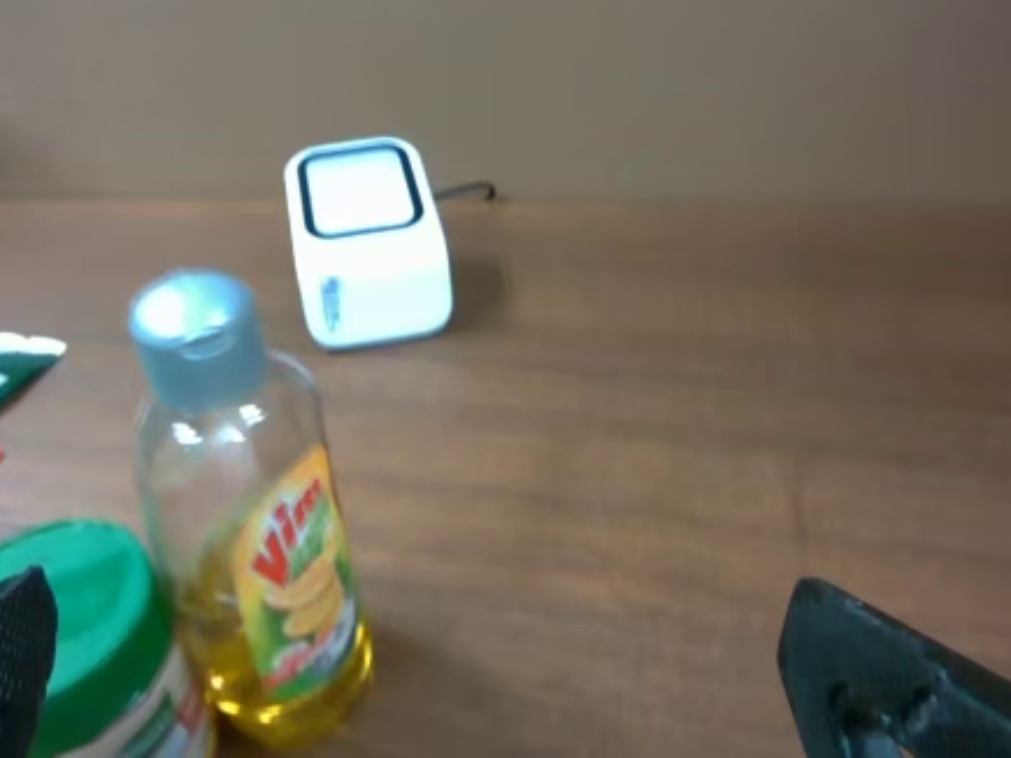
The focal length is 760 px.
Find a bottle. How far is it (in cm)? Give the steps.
Pixel: (242, 510)
Opposite edges: (147, 527), (333, 486)
Apparent span = √((333 − 147)² + (527 − 486)²) = 190 px
Actual span ≈ 5.4 cm
Depth = focal length × actual span ÷ apparent span = 760 × 5.4 ÷ 190 = 21.6 cm
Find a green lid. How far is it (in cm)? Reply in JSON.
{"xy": [87, 552], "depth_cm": 23.0}
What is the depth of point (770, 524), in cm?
32.1
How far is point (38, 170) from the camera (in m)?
0.722
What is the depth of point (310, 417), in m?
0.216
